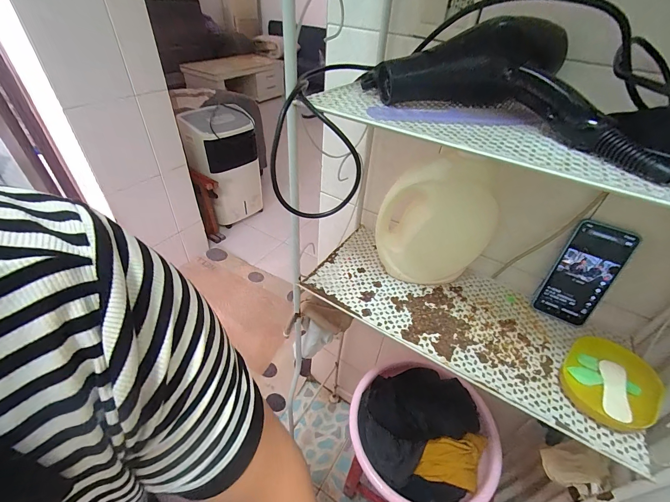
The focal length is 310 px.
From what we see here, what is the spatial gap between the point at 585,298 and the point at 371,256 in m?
0.376

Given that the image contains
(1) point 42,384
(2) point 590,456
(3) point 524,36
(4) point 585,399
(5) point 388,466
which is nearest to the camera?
(1) point 42,384

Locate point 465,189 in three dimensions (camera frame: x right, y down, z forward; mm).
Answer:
(201, -94, 473)

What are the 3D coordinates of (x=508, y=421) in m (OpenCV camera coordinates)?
(0.484, 0.475, 0.856)

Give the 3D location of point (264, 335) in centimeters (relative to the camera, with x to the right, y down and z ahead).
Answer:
(-35.4, 42.4, 154.4)

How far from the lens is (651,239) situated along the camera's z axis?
1.586 ft

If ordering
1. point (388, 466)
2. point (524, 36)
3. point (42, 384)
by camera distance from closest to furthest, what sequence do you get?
point (42, 384), point (524, 36), point (388, 466)

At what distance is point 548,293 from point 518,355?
13.8cm

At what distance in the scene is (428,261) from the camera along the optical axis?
548mm

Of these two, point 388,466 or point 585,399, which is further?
point 388,466

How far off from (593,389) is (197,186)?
7.688 ft

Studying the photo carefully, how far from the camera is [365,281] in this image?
582 millimetres

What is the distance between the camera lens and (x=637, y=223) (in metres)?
0.486

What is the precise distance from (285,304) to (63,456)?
1.619m

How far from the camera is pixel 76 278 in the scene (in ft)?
0.412

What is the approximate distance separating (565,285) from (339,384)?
0.960 metres

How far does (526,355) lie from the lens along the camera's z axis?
48.4 centimetres

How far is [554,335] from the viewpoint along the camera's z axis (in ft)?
1.713

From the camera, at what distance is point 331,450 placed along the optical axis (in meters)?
1.185

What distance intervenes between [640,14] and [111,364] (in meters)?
0.701

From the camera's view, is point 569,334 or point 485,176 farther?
point 569,334

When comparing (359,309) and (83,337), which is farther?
(359,309)

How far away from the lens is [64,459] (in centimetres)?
12.9
